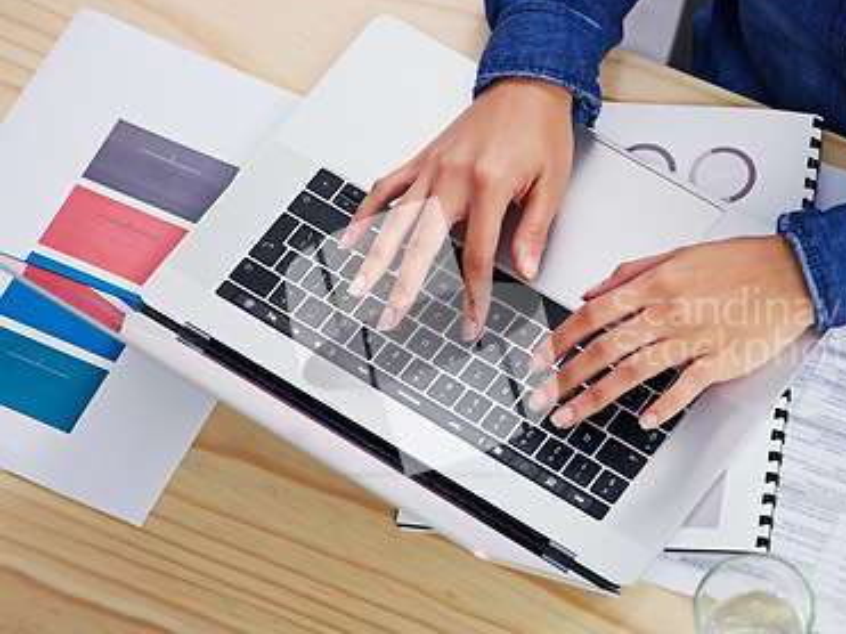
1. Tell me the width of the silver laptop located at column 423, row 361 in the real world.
33.5 cm.
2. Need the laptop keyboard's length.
26.5 cm.
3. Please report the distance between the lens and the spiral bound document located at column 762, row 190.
95.5 cm.
